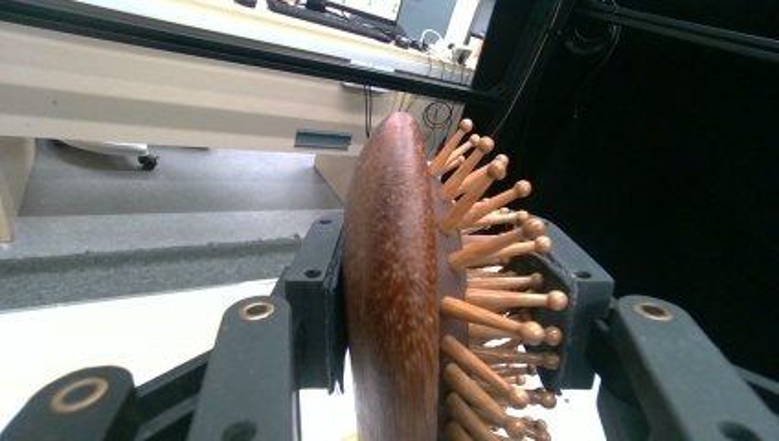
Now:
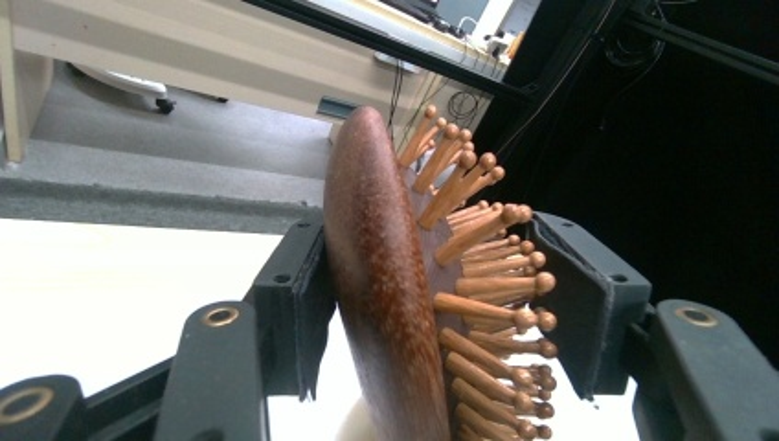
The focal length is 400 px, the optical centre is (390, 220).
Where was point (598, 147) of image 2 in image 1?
[575, 136]
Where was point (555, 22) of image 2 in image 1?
[511, 23]
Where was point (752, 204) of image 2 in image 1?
[733, 171]
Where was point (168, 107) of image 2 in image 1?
[151, 163]
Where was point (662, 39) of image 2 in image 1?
[617, 23]
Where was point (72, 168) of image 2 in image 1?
[63, 239]
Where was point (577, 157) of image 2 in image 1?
[557, 148]
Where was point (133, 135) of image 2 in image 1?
[120, 196]
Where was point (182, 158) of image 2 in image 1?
[171, 211]
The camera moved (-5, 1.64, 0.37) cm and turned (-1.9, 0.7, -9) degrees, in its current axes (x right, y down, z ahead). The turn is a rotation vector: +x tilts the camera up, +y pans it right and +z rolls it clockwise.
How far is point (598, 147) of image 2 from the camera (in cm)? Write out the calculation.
In image 1: (575, 136)
Lens distortion: small
With the camera's turn undone = (575, 136) rotated by (1.9, -0.7, 9) degrees = (582, 152)
Shift in x = 582 - 598 = -16 px
Pixels from centre = 582 - 390 = 192 px
Depth = (focal length * move right - pixels from centre * move ahead) / shift = (400 * (-5) - 192 * 0.37) / (-16) = (-2000 - 71.04) / (-16) = -2071.04 / (-16) = 129.4 cm
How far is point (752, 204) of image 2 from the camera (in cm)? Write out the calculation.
In image 1: (733, 171)
Lens distortion: small
With the camera's turn undone = (733, 171) rotated by (1.9, -0.7, 9) degrees = (730, 212)
Shift in x = 730 - 752 = -22 px
Pixels from centre = 730 - 390 = 340 px
Depth = (focal length * move right - pixels from centre * move ahead) / shift = (400 * (-5) - 340 * 0.37) / (-22) = (-2000 - 125.8) / (-22) = -2125.8 / (-22) = 96.6 cm
